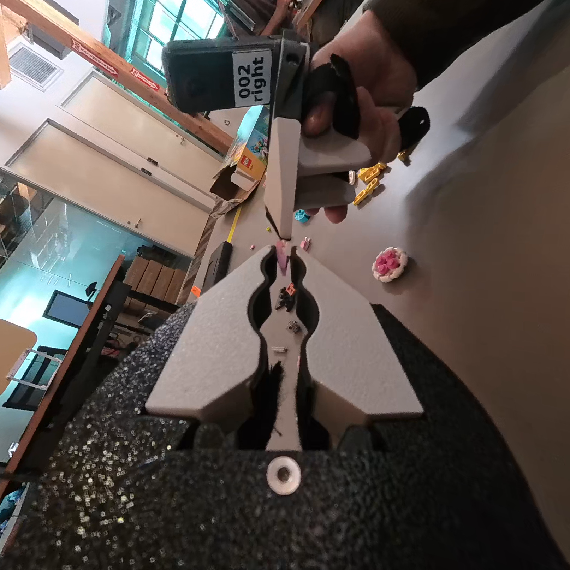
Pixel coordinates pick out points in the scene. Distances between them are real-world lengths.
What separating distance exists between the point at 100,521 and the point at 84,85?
5.796 metres

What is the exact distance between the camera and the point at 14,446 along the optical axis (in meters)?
2.725

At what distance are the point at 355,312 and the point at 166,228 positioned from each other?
182.14 inches

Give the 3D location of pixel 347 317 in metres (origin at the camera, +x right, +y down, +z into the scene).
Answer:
(0.020, 0.010, 0.091)

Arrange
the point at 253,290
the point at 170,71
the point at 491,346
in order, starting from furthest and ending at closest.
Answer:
the point at 170,71
the point at 491,346
the point at 253,290

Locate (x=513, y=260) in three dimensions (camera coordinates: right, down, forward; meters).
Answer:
(0.120, -0.013, 0.151)

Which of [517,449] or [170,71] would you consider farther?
[170,71]

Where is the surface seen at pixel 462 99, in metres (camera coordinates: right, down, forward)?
(0.143, -0.150, 0.227)

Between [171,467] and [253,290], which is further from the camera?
[253,290]

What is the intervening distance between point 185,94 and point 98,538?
0.829 feet

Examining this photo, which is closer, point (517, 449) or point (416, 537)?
point (416, 537)

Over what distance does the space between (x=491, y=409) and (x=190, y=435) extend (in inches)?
5.46

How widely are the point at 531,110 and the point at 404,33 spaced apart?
0.097 meters

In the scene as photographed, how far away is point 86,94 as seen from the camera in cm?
405.4

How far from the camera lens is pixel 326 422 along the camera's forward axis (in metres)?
0.076

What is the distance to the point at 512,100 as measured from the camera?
19.0 cm

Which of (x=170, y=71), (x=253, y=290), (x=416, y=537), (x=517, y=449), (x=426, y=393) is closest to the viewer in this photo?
(x=416, y=537)

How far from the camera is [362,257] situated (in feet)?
0.813

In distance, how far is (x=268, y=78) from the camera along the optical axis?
222mm

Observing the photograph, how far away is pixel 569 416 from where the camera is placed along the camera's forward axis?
11.4 centimetres

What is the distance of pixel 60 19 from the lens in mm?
2705

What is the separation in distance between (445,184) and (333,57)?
0.382 ft

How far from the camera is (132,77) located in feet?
9.934
